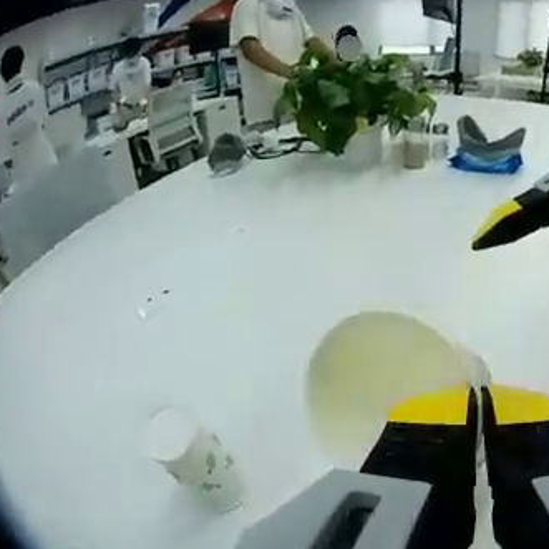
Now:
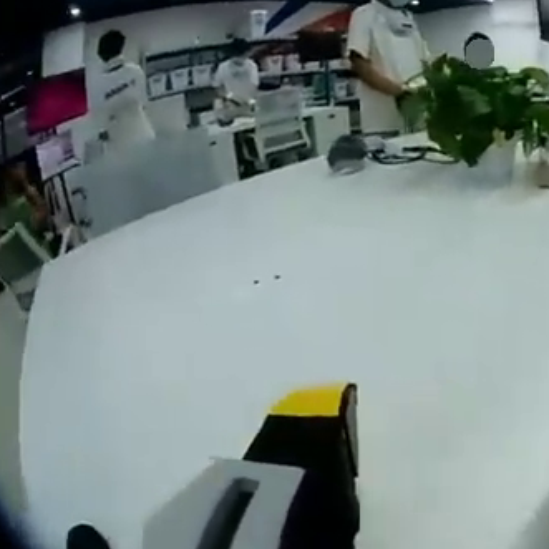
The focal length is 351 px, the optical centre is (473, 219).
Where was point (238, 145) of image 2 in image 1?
[133, 150]
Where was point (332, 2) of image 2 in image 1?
out of view
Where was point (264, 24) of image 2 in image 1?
[157, 17]
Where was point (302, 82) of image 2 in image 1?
[194, 73]
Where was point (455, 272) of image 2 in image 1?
[315, 266]
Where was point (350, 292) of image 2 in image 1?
[226, 297]
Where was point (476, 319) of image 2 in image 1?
[331, 310]
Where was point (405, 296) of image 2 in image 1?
[271, 294]
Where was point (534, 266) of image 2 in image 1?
[389, 252]
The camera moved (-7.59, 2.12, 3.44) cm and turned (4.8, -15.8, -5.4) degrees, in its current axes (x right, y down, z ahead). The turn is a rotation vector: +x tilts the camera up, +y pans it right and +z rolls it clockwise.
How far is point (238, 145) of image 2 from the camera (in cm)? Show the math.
Same point in image 1: (133, 150)
Lens distortion: too large to triangulate
Depth by eye ~ 248.5 cm
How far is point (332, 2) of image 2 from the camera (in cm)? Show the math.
Same point in image 1: out of view, so can't triangulate
Depth by eye ~ 503.5 cm
